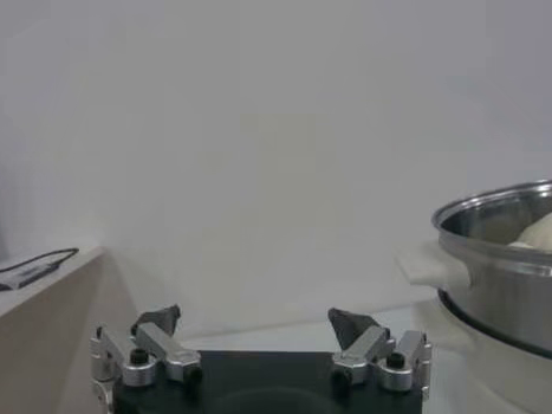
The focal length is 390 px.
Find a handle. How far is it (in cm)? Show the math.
Pixel: (430, 267)
Endpoints: (396, 258), (467, 270)
Size in pixels = sqrt((467 - 396)**2 + (270 - 258)**2) = 72 px
True size ~ 6.3 cm
Distance = focal length * true size / size in pixels = 390 * 6.3 / 72 = 34.1 cm
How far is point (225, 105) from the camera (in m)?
0.66
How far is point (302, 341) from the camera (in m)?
0.63
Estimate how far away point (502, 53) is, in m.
0.59
